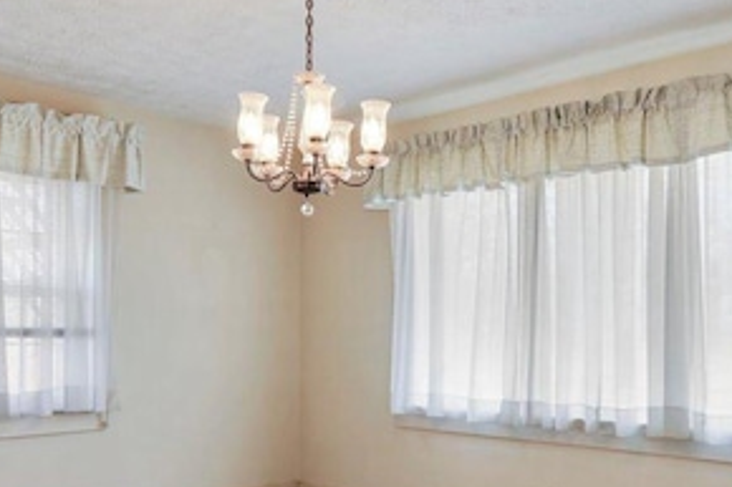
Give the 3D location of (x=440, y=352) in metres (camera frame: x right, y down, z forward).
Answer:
(0.44, 0.66, 4.76)

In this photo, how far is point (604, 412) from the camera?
160 inches

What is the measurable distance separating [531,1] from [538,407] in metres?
2.07

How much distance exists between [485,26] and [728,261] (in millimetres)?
1541

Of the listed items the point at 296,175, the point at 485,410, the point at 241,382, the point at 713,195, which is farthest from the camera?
the point at 241,382

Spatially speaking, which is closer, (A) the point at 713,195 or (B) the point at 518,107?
(A) the point at 713,195

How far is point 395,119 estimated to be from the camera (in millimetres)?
5242

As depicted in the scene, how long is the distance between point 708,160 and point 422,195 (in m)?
1.63

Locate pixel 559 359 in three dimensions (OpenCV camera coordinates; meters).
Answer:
(1.02, 0.63, 4.26)

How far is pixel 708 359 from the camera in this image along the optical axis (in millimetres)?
3774

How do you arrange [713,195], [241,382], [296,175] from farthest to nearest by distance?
[241,382] → [713,195] → [296,175]

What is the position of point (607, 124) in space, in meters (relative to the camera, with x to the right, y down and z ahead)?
(1.19, -0.57, 4.13)

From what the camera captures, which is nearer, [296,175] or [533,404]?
[296,175]

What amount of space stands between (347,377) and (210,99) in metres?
2.01

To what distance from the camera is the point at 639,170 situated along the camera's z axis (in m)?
4.11

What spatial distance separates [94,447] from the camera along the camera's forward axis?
4.57 metres

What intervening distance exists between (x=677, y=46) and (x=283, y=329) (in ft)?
9.97

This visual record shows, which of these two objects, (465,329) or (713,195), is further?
(465,329)

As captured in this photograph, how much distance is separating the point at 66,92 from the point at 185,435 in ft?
7.26

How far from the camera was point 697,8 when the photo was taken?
3595mm

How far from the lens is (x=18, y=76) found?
4.41m

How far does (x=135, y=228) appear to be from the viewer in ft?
16.1

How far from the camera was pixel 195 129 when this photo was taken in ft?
17.4
